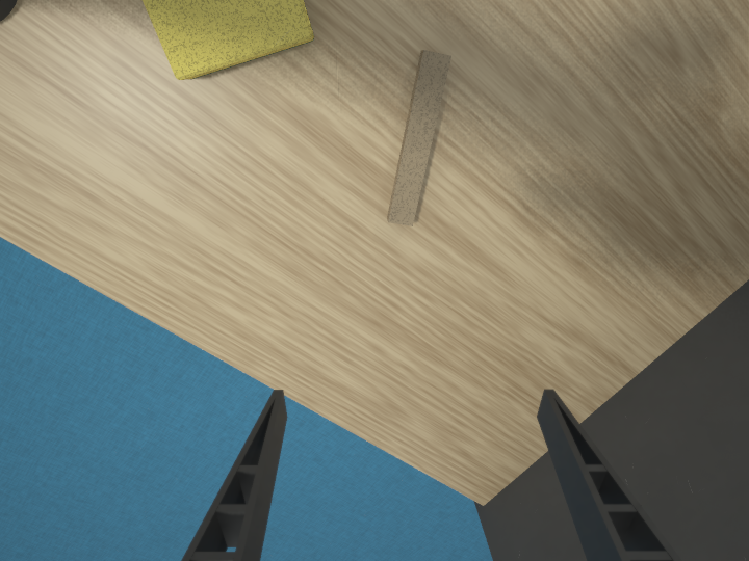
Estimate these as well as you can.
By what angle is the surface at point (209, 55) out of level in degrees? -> 0
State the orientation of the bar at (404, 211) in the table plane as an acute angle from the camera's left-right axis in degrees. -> 79
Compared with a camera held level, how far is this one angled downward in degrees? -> 65
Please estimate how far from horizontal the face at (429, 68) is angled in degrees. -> 0
